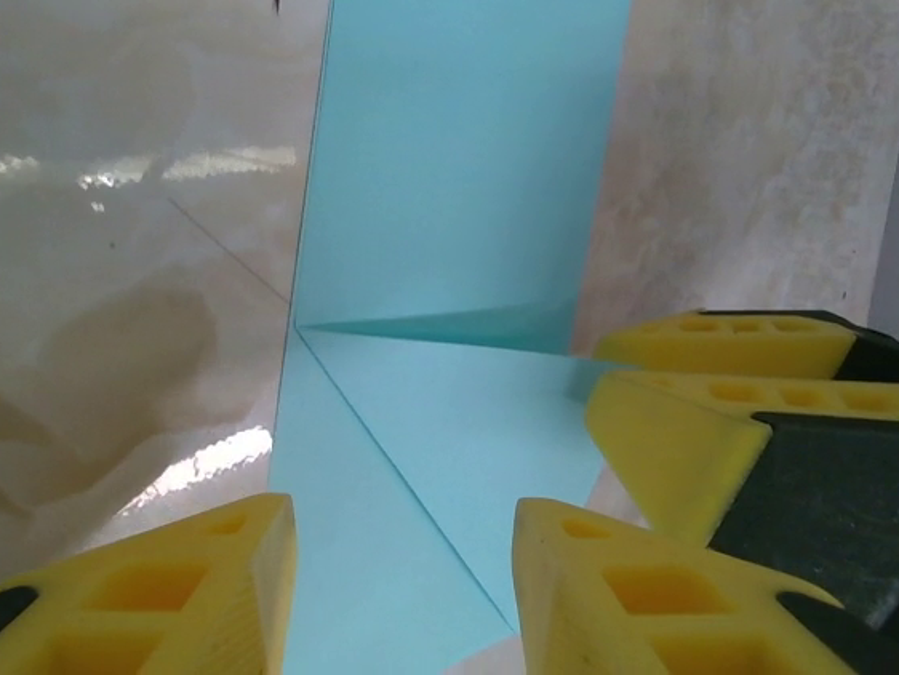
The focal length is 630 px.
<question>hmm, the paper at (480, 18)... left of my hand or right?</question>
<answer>right</answer>
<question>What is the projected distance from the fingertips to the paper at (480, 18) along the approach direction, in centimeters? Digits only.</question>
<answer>7.4</answer>
